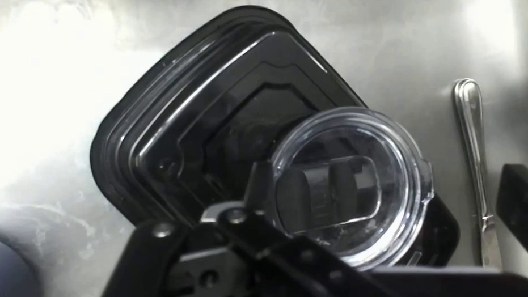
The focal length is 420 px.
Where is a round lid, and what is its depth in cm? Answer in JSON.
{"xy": [353, 174], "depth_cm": 22.7}
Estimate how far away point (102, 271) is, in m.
0.231
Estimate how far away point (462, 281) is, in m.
0.093
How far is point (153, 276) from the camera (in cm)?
9.0
